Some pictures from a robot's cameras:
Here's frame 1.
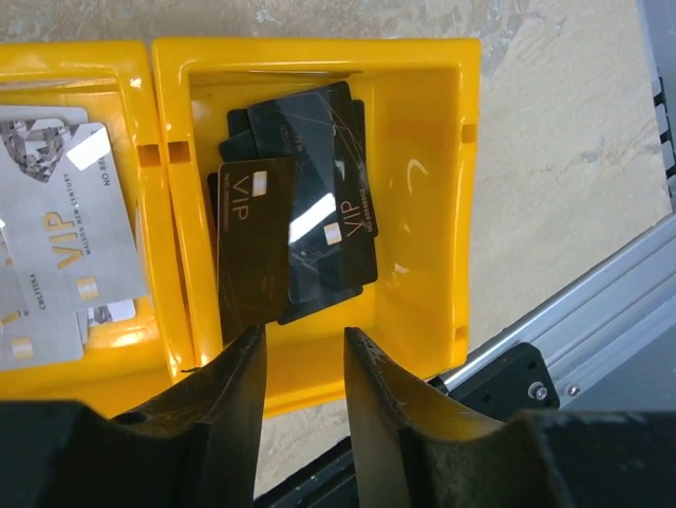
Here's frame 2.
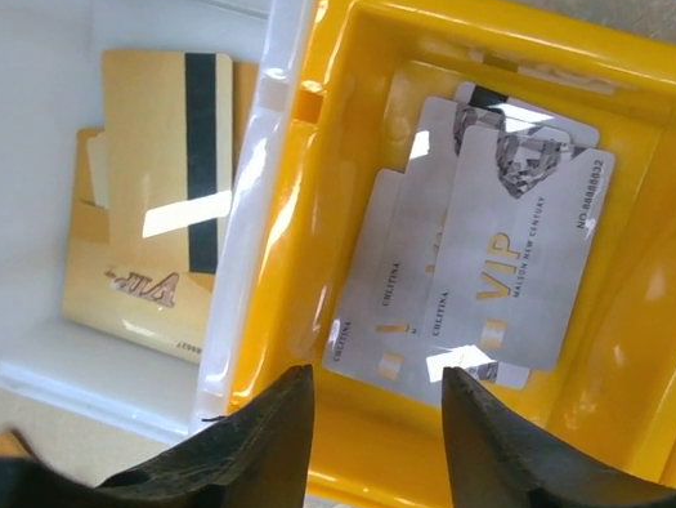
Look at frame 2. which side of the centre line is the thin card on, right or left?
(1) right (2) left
1
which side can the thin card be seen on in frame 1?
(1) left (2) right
1
